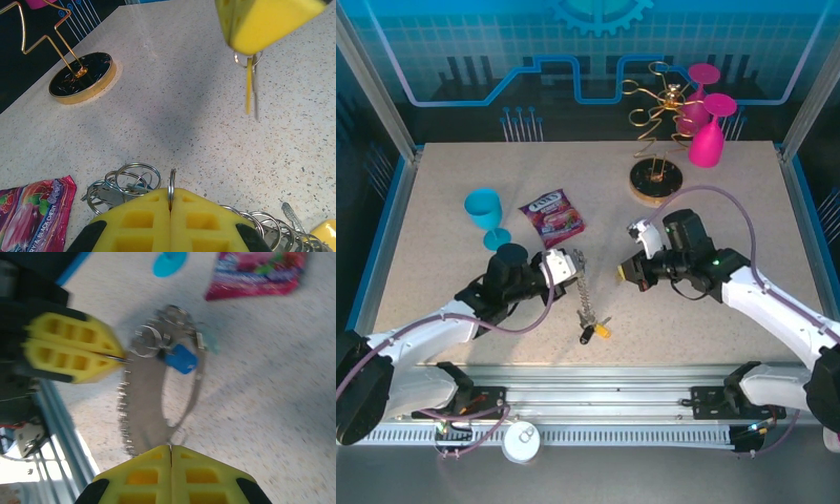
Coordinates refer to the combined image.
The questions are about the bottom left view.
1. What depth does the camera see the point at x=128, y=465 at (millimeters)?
The point at x=128, y=465 sits about 72 mm away.
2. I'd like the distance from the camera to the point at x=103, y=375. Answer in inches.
6.1 in or so.
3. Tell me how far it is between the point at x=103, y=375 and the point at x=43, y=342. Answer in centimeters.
Straight line: 4.4 cm.
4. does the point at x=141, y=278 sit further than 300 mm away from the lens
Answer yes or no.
Yes
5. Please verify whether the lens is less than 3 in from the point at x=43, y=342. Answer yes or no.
No
